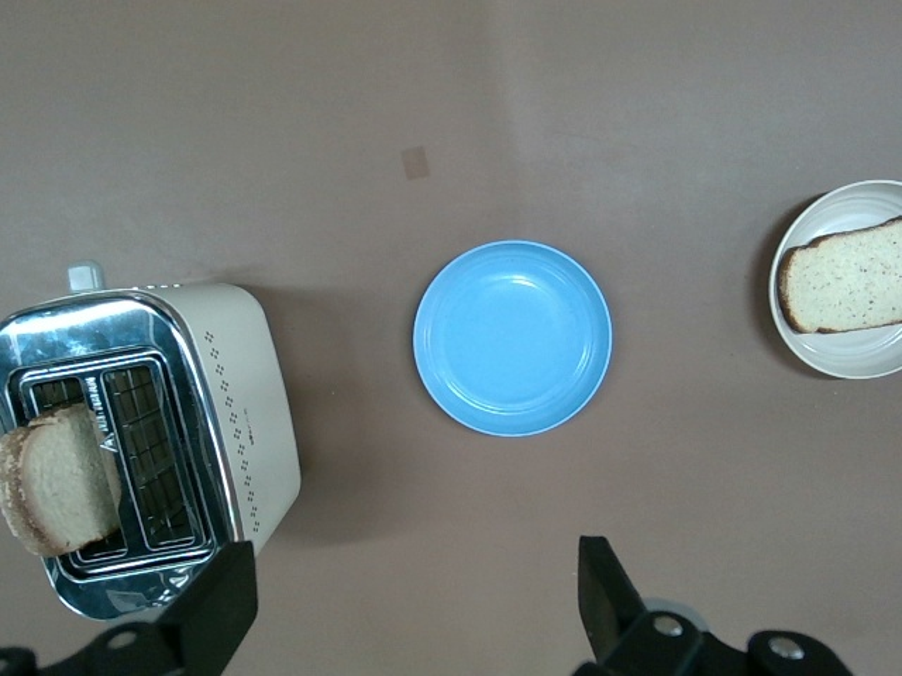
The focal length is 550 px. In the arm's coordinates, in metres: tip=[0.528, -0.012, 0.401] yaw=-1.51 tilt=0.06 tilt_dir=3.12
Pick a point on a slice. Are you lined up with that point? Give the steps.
Slice: pixel (61, 489)
Where the gripper would land: (447, 345)
Gap right in the image ≈ -0.268 m
Gap up in the image ≈ -0.066 m
Image right, in the arm's axes = (cos(yaw), sin(yaw)) = (cos(-1.51), sin(-1.51)) = (0.061, -0.998)
Image up, in the arm's axes = (-sin(yaw), cos(yaw)) = (0.998, 0.061)
Move = gap right × image right + gap up × image up = -0.268 × (0.061, -0.998) + (-0.066) × (0.998, 0.061) = (-0.082, 0.263) m
Goal = tip + move = (0.528, -0.012) + (-0.082, 0.263) = (0.446, 0.251) m
Distance to move = √((-0.082)² + 0.263²) = 0.275 m
Lined up (within 0.02 m)? 0.275 ≥ 0.02, so no
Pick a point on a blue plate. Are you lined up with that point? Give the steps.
Blue plate: pixel (512, 327)
Where the gripper would land: (447, 345)
Gap right in the image ≈ 0.066 m
Gap up in the image ≈ 0.017 m
Image right, in the arm's axes = (cos(yaw), sin(yaw)) = (cos(-1.51), sin(-1.51)) = (0.061, -0.998)
Image up, in the arm's axes = (-sin(yaw), cos(yaw)) = (0.998, 0.061)
Move = gap right × image right + gap up × image up = 0.066 × (0.061, -0.998) + 0.017 × (0.998, 0.061) = (0.021, -0.065) m
Goal = tip + move = (0.528, -0.012) + (0.021, -0.065) = (0.549, -0.077) m
Distance to move = √(0.021² + (-0.065)²) = 0.068 m
Lined up (within 0.02 m)? 0.068 ≥ 0.02, so no
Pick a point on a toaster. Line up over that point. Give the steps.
Toaster: pixel (174, 365)
Where the gripper would land: (447, 345)
Gap right in the image ≈ -0.192 m
Gap up in the image ≈ 0.017 m, after correcting for the viewing angle (in raw pixels, the point is below the landing spot)
Image right, in the arm's axes = (cos(yaw), sin(yaw)) = (cos(-1.51), sin(-1.51)) = (0.061, -0.998)
Image up, in the arm's axes = (-sin(yaw), cos(yaw)) = (0.998, 0.061)
Move = gap right × image right + gap up × image up = -0.192 × (0.061, -0.998) + 0.017 × (0.998, 0.061) = (0.005, 0.193) m
Goal = tip + move = (0.528, -0.012) + (0.005, 0.193) = (0.533, 0.181) m
Distance to move = √(0.005² + 0.193²) = 0.193 m
Lined up already (within 0.02 m)? 0.193 ≥ 0.02, so no
